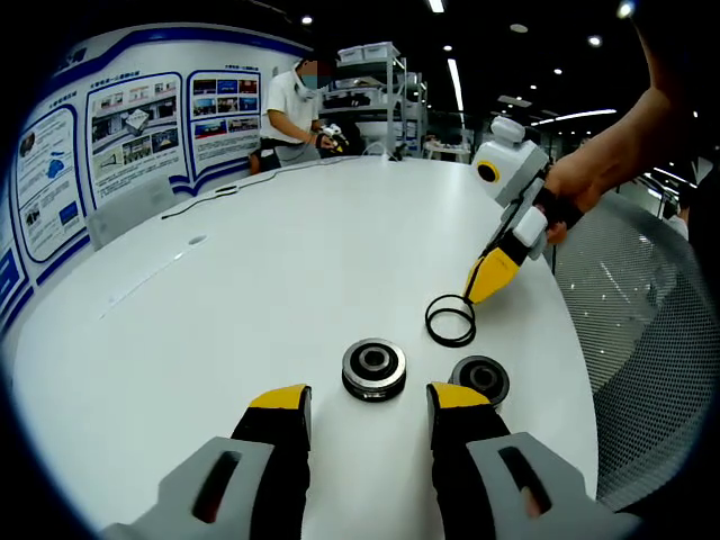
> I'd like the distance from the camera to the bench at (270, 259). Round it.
Close to 31 centimeters.
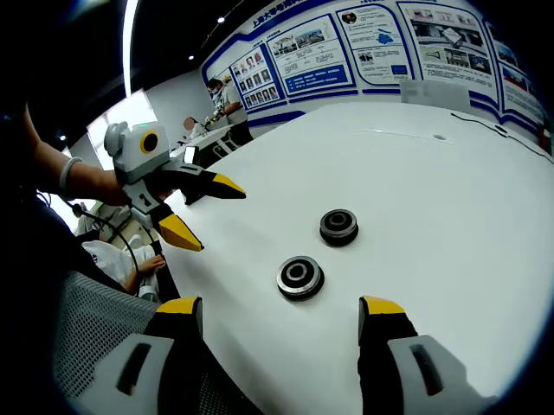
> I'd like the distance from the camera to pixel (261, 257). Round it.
Close to 22 centimeters.
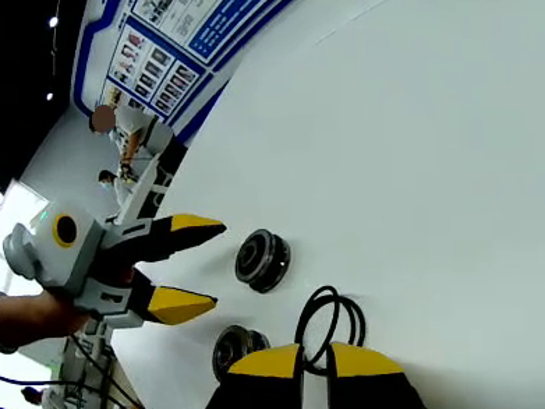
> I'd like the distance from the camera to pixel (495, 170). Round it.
Close to 11 centimeters.
